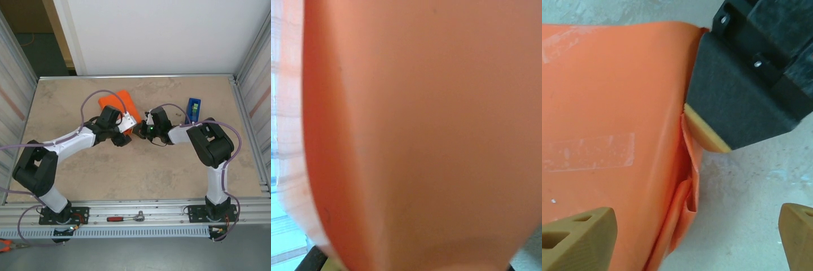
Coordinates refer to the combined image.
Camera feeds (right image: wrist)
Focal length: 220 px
teleop check: sideways distance from claw to the paper located at column 600, row 112 (centimeters)? A rough figure will do.
=> Left: 6 cm
I need the approach-axis distance from the fingertips to the paper located at column 600, row 112. I need it in centimeters. A rough figure will do.
=> Roughly 5 cm
Would the jaws have to travel up or down in the wrist-cam image to be aimed directly at the paper located at column 600, row 112?
=> Up
